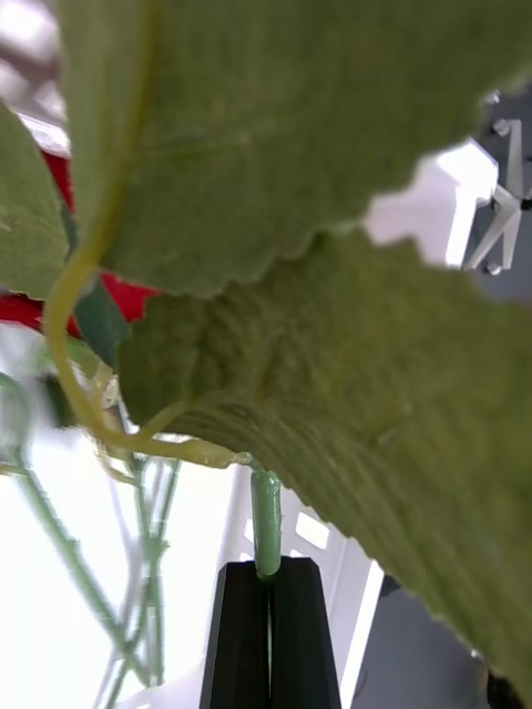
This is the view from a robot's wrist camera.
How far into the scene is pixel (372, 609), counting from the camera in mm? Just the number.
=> 238
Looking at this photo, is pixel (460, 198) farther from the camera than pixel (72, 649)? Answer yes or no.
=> No.
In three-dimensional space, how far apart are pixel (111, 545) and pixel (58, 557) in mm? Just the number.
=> 27
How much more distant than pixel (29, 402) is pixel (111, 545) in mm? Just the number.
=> 45
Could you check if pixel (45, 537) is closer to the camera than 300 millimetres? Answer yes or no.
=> Yes.
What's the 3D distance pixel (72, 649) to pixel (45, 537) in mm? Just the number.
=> 78
